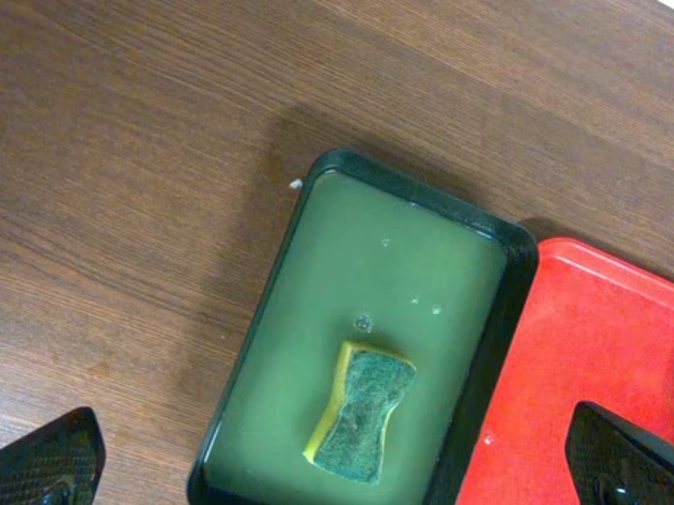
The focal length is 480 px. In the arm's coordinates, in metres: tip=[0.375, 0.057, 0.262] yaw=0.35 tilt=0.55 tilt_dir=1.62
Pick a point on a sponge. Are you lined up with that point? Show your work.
Sponge: at (374, 377)
Going straight down, the gripper lands at: (274, 329)
Offset right in the picture ≈ 0.071 m
Offset up in the picture ≈ -0.032 m
Picture right, in the arm's axes = (cos(yaw), sin(yaw)) = (cos(0.35), sin(0.35)) = (0.939, 0.343)
Picture up, in the arm's axes = (-sin(yaw), cos(yaw)) = (-0.343, 0.939)
Move = offset right · picture right + offset up · picture up = 0.071 · (0.939, 0.343) + (-0.032) · (-0.343, 0.939) = (0.078, -0.006) m
Goal = tip + move = (0.375, 0.057) + (0.078, -0.006) = (0.453, 0.051) m
Distance to move = √(0.078² + (-0.006)²) = 0.078 m
Lined up (within 0.02 m)? 0.078 ≥ 0.02, so no
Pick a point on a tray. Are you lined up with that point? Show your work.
Tray: at (623, 342)
Going straight down, the gripper lands at: (274, 329)
Offset right in the picture ≈ 0.305 m
Offset up in the picture ≈ -0.011 m
Picture right, in the arm's axes = (cos(yaw), sin(yaw)) = (cos(0.35), sin(0.35)) = (0.939, 0.343)
Picture up, in the arm's axes = (-sin(yaw), cos(yaw)) = (-0.343, 0.939)
Move = offset right · picture right + offset up · picture up = 0.305 · (0.939, 0.343) + (-0.011) · (-0.343, 0.939) = (0.290, 0.094) m
Goal = tip + move = (0.375, 0.057) + (0.290, 0.094) = (0.665, 0.151) m
Distance to move = √(0.290² + 0.094²) = 0.305 m
Lined up (within 0.02 m)? 0.305 ≥ 0.02, so no
